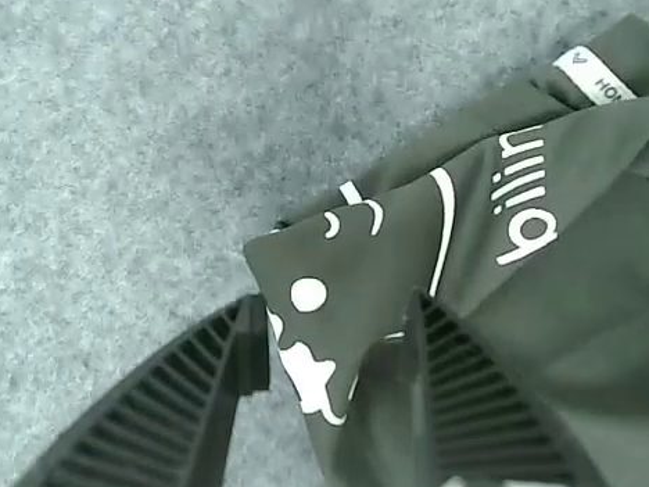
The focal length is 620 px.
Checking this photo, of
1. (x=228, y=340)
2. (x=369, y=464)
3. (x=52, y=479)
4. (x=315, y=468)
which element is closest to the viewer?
(x=52, y=479)

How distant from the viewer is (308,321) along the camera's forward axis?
0.190m

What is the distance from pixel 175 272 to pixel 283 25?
0.104 metres

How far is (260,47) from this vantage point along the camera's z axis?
0.240 m

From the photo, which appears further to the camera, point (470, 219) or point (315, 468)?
point (315, 468)

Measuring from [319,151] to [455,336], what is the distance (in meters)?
0.135

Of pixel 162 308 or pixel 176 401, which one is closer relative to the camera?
pixel 176 401

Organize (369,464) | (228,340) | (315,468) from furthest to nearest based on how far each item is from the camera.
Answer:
(315,468), (369,464), (228,340)

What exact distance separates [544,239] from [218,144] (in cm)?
12.2

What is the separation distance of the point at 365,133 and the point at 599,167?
8.1 centimetres

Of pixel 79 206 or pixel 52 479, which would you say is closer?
pixel 52 479

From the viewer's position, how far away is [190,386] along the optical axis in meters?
0.102

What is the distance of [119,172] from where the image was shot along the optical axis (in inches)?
9.42

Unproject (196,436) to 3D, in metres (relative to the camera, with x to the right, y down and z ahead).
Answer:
(-0.019, 0.028, 0.092)

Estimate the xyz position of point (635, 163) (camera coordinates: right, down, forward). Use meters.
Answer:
(0.098, -0.025, 0.201)

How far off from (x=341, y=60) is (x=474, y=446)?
179mm

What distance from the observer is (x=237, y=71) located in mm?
240

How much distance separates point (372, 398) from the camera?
19.7 cm

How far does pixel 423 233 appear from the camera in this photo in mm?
197

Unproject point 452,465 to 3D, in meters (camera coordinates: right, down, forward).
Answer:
(0.017, 0.029, 0.086)

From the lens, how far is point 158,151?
0.784 feet

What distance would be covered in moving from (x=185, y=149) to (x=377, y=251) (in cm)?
9.2

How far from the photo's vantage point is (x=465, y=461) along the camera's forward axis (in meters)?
0.086
